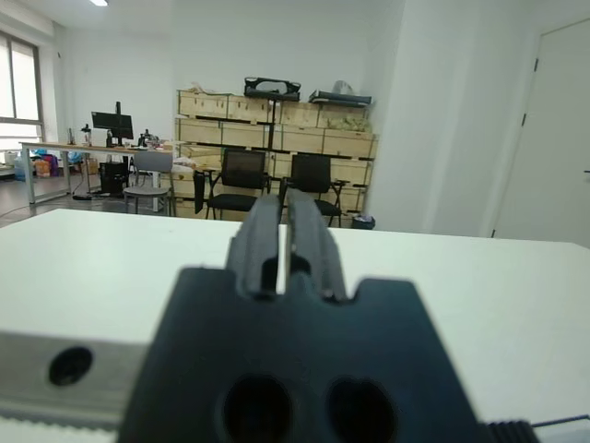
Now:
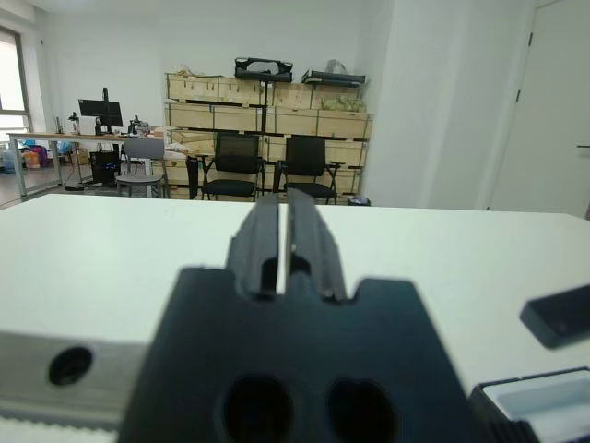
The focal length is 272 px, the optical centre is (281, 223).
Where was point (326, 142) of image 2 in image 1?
[332, 160]
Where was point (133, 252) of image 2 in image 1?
[134, 271]
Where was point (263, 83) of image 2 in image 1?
[271, 102]
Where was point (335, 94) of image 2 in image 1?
[341, 114]
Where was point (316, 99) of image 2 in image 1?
[323, 118]
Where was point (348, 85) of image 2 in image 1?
[354, 105]
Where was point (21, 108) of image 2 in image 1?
[35, 118]
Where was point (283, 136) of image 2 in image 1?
[289, 153]
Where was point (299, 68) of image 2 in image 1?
[306, 89]
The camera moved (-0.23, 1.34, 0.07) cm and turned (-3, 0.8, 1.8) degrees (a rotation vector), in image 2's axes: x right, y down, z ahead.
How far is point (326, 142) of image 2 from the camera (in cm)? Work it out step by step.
In image 1: (332, 160)
Lens distortion: small
With the camera's turn undone = (332, 160) rotated by (3, -0.8, -1.8) degrees = (327, 143)
Parallax in x = 327 − 326 = 1 px, too small to triangulate
Depth ≈ 280.9 cm
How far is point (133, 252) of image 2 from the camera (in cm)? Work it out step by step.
In image 1: (134, 271)
Lens distortion: small
With the camera's turn undone = (134, 271) rotated by (3, -0.8, -1.8) degrees = (132, 261)
Parallax in y = 261 − 252 = 9 px, too small to triangulate
Depth ≈ 38.7 cm
